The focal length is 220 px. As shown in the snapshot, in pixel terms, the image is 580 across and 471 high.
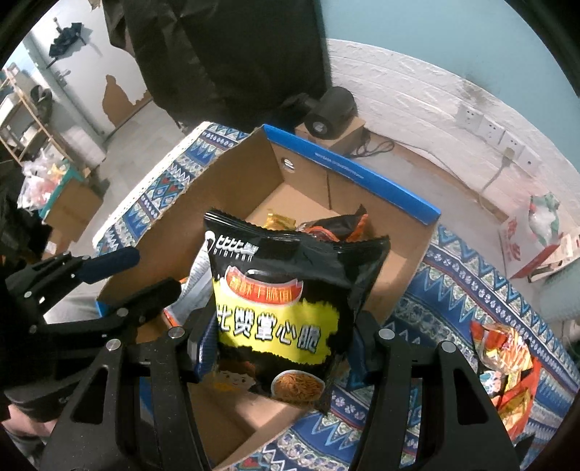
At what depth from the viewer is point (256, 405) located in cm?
21.1

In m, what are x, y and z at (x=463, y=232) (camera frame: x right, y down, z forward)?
(0.645, -0.007, 0.597)

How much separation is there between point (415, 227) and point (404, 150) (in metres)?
0.780

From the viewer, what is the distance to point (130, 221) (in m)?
0.394

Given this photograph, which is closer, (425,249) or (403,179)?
(425,249)

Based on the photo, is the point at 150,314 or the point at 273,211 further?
the point at 273,211

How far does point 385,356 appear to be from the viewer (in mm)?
66

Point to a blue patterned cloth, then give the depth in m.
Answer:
(453, 290), 0.209 m

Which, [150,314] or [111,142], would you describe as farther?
[111,142]

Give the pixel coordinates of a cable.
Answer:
(504,152)

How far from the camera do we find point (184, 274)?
0.291m

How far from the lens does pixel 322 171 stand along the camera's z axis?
0.248 meters

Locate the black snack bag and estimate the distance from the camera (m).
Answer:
(286,304), 0.084 m

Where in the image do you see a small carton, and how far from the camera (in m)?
(348, 141), 0.775 m

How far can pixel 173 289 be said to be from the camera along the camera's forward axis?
133 millimetres

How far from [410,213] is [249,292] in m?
0.171

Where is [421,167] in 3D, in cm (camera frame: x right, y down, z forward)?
(56.1, -26.7, 73.8)

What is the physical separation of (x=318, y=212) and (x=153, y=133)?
160.8 cm

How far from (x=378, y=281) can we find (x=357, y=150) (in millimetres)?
740

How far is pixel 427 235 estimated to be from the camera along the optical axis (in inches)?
6.68

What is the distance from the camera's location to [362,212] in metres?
0.217
